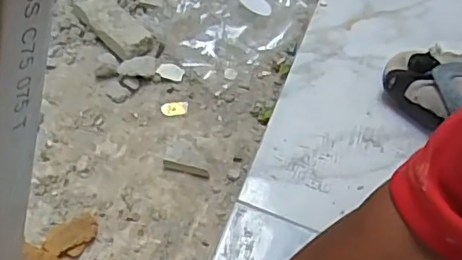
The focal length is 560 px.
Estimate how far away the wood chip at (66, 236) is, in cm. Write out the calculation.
Opposite edges: (51, 254), (93, 216)
Real span ≈ 5.2 cm
Span in the image = √((93 - 51)² + (254 - 216)²) = 57 px
Depth = focal length × real span / span in the image = 560 × 5.2 / 57 = 51.1 cm
